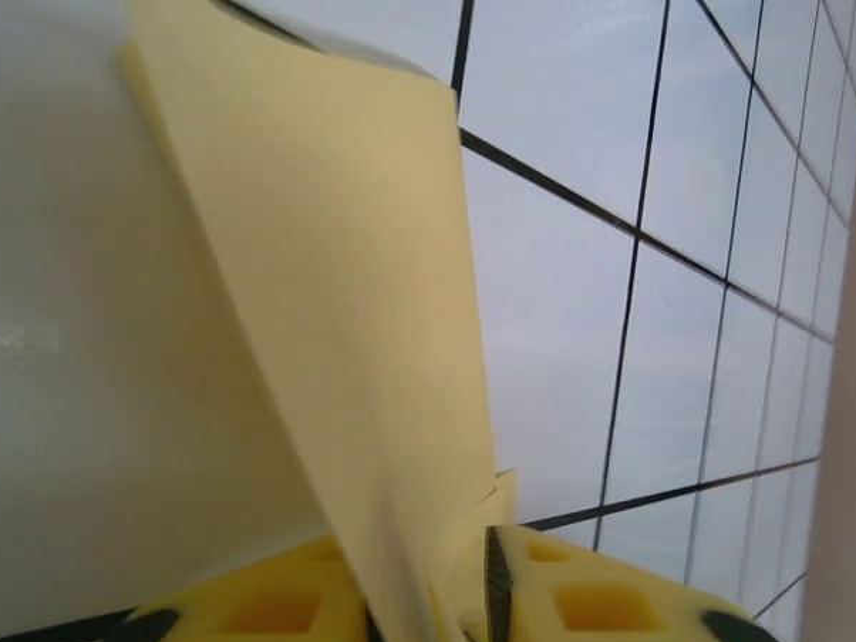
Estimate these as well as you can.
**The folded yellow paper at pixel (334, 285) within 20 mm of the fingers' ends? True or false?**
False

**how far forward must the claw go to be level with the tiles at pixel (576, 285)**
Estimated 4 in.

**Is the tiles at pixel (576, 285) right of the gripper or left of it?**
The answer is right.

